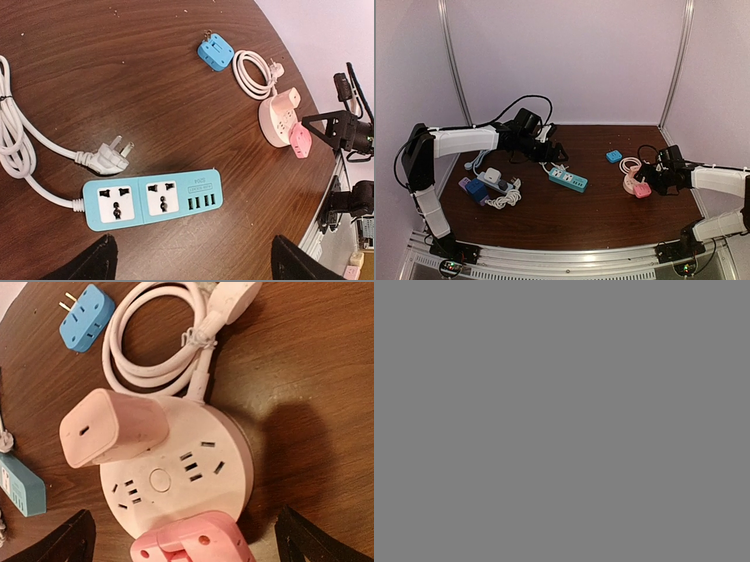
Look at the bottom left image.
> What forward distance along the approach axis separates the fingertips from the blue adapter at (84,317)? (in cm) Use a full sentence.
Measured along the approach axis, the fingertips are short of the blue adapter at (84,317) by 14 centimetres.
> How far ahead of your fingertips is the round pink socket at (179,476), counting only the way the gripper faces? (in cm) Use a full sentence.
The round pink socket at (179,476) lies ahead of the gripper tips, along the gripper axis, by 3 centimetres.
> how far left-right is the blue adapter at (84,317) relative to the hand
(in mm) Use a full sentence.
Measured left/right from the fingertips, the blue adapter at (84,317) sits 98 millimetres to the left.
